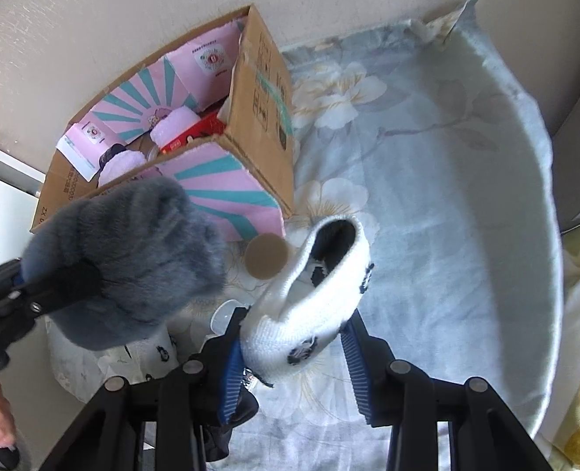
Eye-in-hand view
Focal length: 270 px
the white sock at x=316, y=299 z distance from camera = 94 millimeters
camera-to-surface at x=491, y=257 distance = 144 millimeters
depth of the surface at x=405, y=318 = 155 millimeters
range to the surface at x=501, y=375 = 116 millimeters
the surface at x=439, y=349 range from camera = 140 millimeters
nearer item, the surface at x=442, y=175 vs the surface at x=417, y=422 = the surface at x=417, y=422
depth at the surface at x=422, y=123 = 196 millimeters
